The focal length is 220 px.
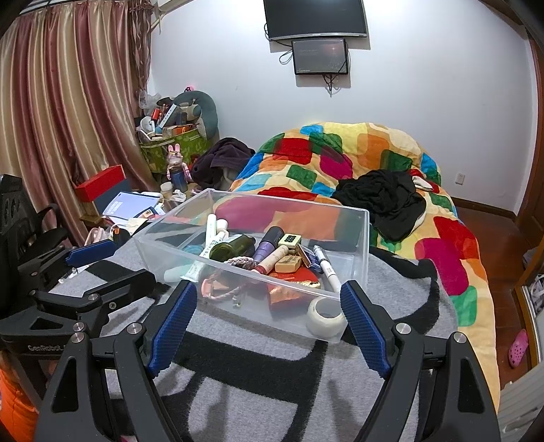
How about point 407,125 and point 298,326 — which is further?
point 407,125

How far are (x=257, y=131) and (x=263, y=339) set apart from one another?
1.84 m

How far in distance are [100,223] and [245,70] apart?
1.55 metres

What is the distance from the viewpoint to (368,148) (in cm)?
77.7

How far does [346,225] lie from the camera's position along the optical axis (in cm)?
28.4

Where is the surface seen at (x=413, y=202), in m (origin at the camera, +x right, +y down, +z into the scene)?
(0.446, -0.061, 0.582)

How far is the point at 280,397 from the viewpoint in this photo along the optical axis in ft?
0.45

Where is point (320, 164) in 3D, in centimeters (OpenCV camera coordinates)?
(18.2, -21.2, 79.1)

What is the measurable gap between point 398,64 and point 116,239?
6.383 ft

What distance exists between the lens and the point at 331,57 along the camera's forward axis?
3.879 ft

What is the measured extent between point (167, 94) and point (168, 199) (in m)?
1.52

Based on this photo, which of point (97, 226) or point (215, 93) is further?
point (215, 93)

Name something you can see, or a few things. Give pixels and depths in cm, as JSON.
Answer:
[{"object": "tape roll", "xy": [326, 317], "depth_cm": 16.1}]

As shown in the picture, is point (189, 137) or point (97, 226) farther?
point (189, 137)

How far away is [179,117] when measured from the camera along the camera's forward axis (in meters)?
1.65

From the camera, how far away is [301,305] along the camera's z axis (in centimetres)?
16.3

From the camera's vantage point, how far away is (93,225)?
86.4cm

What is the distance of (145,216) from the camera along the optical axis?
78.3 centimetres
